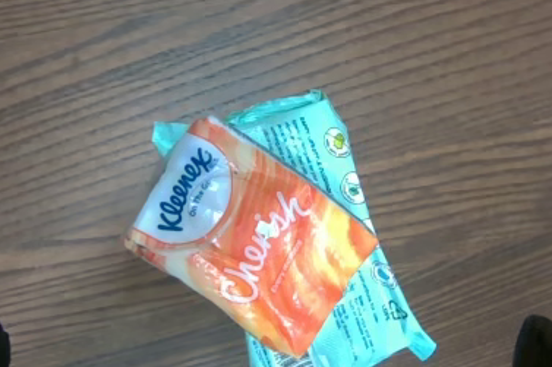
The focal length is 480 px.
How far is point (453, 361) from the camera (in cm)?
30.2
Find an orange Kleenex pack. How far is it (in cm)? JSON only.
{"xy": [240, 227], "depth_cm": 15.5}
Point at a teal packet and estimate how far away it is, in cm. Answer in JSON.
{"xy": [292, 125], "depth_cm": 18.5}
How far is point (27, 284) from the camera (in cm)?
27.5
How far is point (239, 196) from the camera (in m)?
0.16
